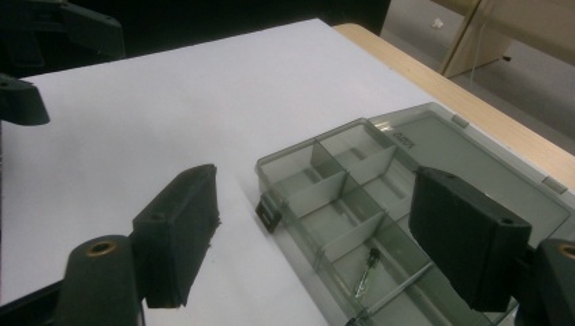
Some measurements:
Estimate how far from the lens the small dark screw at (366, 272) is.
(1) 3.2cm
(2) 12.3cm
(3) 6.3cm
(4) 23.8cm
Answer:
(4)
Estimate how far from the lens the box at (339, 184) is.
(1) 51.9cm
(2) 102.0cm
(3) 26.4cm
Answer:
(3)
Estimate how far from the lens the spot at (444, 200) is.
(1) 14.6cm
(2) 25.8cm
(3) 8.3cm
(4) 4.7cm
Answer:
(3)
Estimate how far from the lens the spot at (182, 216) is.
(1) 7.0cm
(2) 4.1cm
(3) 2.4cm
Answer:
(1)
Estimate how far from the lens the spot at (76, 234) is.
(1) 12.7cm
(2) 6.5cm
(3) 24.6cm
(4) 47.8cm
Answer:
(3)
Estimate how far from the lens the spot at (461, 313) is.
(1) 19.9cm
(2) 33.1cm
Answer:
(1)
